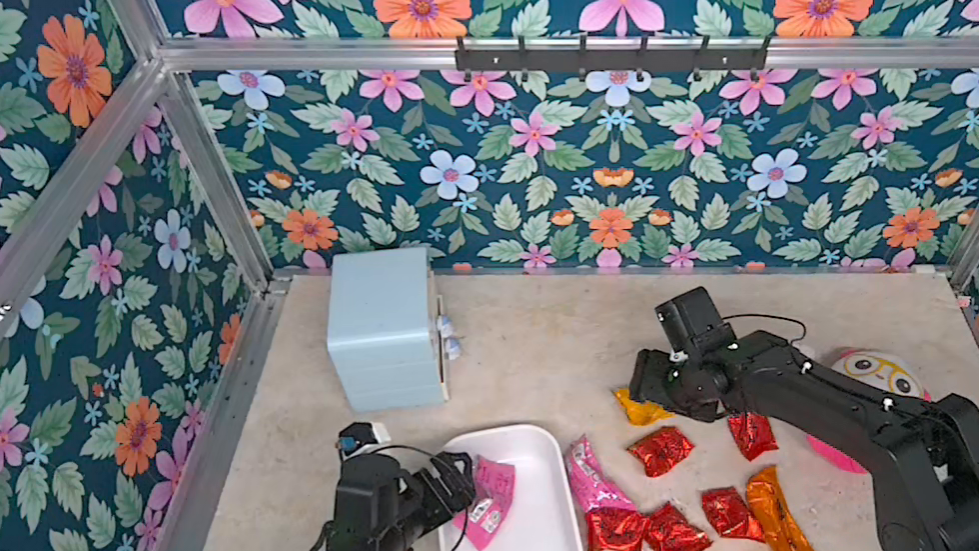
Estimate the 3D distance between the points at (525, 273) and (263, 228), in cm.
43.6
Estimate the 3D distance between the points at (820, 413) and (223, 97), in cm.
89.1
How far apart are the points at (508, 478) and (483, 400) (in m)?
0.145
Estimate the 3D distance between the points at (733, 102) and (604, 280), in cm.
34.7
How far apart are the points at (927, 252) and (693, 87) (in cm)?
53.5
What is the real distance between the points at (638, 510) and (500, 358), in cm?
32.5
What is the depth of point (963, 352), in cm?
113.5
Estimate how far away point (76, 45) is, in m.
0.826
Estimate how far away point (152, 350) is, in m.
0.988
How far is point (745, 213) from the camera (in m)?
1.179
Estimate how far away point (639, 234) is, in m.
1.205
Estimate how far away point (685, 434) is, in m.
1.013
